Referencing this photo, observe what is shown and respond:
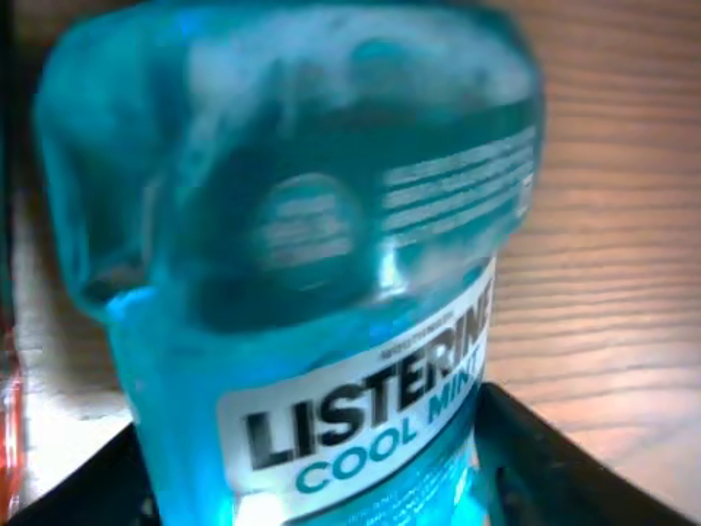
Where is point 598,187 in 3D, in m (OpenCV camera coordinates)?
(0.060, -0.018, 0.120)

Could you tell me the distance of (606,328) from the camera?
0.143 m

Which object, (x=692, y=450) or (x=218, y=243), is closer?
(x=218, y=243)

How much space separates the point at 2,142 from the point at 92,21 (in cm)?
2.4

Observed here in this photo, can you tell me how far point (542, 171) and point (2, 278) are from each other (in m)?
0.111

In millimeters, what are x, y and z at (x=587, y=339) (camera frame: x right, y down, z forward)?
(68, 22, 141)

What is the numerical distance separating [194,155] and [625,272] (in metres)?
0.121

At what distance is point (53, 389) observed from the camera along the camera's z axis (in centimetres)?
9.0

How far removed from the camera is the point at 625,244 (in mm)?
131

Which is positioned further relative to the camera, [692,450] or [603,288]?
[692,450]

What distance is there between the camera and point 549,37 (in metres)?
0.099

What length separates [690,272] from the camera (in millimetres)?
146

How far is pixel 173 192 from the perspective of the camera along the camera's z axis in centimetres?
6.9

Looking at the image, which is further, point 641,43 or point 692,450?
point 692,450

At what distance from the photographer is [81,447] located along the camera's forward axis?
97 mm

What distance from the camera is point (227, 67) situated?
6.8 cm

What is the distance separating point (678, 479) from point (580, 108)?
0.169m
